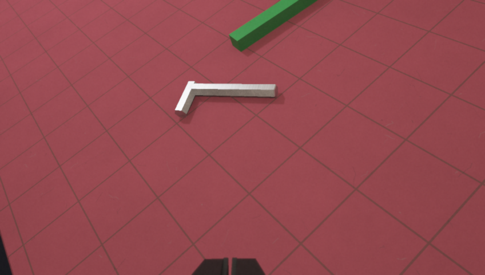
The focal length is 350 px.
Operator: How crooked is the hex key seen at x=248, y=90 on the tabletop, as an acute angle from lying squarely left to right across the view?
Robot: 16°.
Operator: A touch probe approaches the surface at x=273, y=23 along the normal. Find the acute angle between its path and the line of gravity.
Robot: 90°.
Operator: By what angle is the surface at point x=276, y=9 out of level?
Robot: 0°.
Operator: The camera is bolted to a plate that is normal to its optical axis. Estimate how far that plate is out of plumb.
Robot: 50°.
